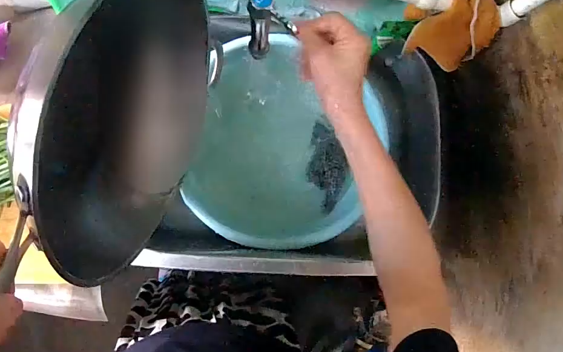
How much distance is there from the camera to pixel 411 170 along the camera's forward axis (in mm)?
619

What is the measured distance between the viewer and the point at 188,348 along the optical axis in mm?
419

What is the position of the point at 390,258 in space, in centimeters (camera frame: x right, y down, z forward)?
(11.4, 8.3, 36.7)

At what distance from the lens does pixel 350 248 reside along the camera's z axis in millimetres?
621

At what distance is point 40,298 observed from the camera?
0.47m

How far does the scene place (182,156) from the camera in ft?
1.69

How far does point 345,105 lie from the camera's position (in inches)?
14.45

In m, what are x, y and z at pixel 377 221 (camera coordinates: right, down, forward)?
(0.101, 0.046, 0.378)

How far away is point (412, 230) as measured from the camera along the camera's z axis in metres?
0.36

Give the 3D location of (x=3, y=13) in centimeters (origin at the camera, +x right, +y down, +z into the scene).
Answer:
(-47.7, -30.2, 47.6)

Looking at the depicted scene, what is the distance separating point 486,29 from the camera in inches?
14.68

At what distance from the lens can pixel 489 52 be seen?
452mm

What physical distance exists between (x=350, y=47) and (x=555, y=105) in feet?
0.84
